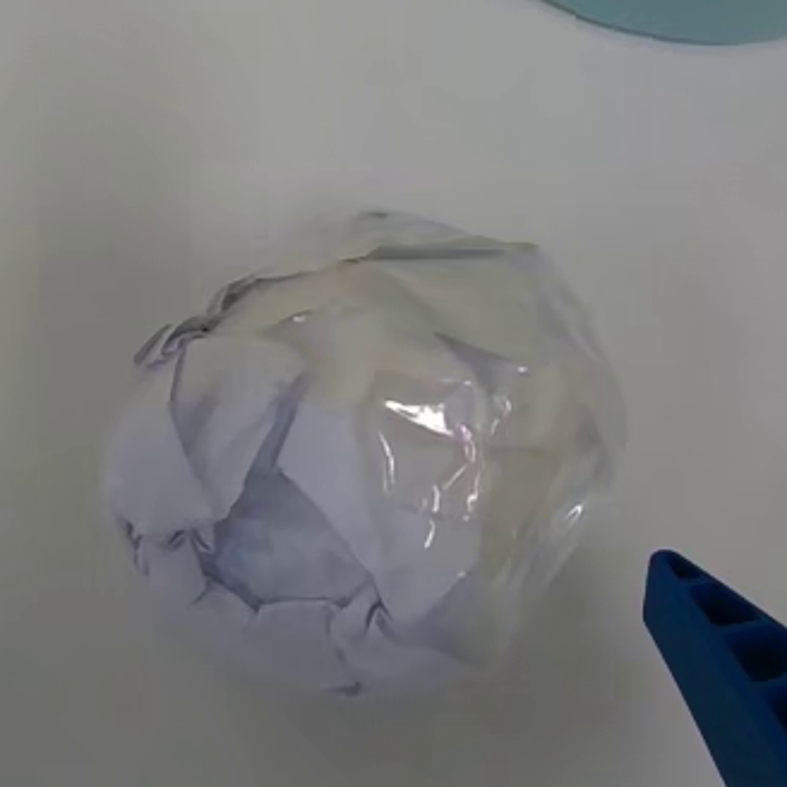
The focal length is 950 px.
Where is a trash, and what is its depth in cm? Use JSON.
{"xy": [368, 447], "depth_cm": 11.9}
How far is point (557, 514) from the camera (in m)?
0.13
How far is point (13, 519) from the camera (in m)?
0.17
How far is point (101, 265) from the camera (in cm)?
19.6
